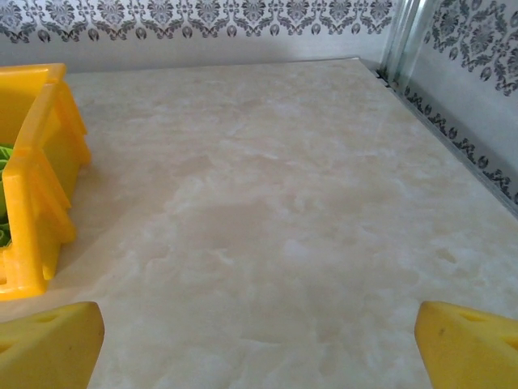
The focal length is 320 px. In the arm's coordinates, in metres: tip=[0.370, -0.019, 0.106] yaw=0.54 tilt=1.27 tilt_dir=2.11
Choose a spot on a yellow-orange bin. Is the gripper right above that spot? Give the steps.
Yellow-orange bin: at (40, 117)
Going straight down, the gripper lands: below the image
Offset right in the image ≈ -0.138 m
Offset up in the image ≈ 0.137 m
Image right, in the arm's axes = (cos(yaw), sin(yaw)) = (cos(0.54), sin(0.54)) = (0.858, 0.514)
Image up, in the arm's axes = (-sin(yaw), cos(yaw)) = (-0.514, 0.858)
Move = offset right · image right + offset up · image up = -0.138 · (0.858, 0.514) + 0.137 · (-0.514, 0.858) = (-0.189, 0.047) m
Target = tip + move = (0.370, -0.019) + (-0.189, 0.047) = (0.181, 0.028) m
Distance to move = √((-0.189)² + 0.047²) = 0.195 m
Lined up (within 0.02 m)? 0.195 ≥ 0.02, so no
